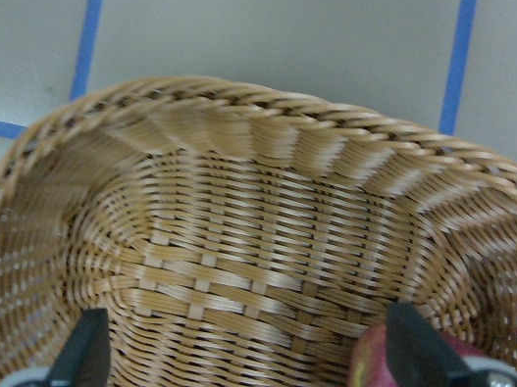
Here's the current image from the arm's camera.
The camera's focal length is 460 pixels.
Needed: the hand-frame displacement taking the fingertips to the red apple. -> 6.8 centimetres to the right, 6.1 centimetres down, 6.3 centimetres forward
